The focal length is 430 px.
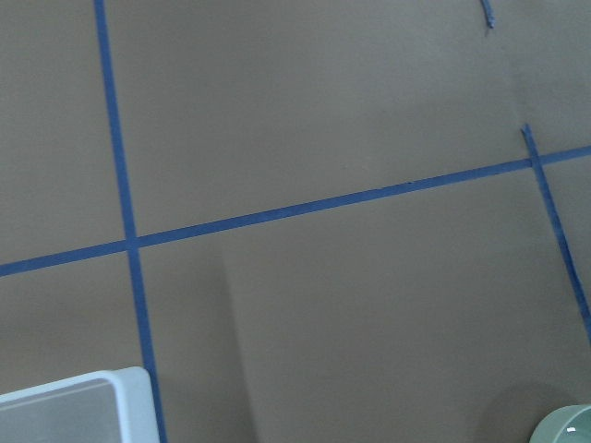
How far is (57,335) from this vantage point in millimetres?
364

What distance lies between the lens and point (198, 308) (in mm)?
380

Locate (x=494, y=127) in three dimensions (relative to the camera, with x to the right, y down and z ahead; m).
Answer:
(0.203, -0.099, 0.440)

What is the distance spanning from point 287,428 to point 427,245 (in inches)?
8.17

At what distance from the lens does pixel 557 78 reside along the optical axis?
17.97 inches

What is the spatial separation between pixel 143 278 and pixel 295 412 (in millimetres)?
176

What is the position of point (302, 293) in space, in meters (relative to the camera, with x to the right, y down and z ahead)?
(0.006, 0.063, 0.391)

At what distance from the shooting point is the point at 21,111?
1.306ft

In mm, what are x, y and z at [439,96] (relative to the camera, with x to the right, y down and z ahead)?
(147, -131, 441)

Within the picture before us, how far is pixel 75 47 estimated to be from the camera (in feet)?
1.359

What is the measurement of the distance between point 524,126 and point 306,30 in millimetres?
246

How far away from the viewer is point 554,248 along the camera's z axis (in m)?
0.421

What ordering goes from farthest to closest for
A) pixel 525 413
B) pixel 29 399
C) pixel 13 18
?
pixel 13 18
pixel 525 413
pixel 29 399

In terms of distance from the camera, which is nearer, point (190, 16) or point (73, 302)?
point (73, 302)

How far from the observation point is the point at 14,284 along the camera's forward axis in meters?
0.369

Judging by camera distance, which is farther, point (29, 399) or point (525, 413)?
point (525, 413)

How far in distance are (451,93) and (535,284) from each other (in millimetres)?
207

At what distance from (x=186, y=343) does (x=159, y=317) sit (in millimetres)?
34

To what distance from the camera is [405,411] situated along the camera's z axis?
1.245 ft

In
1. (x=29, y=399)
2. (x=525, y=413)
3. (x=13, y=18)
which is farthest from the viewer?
(x=13, y=18)

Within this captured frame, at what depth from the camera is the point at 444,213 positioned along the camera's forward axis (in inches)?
16.44

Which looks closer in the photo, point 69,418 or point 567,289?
point 69,418

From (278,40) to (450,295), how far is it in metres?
0.303
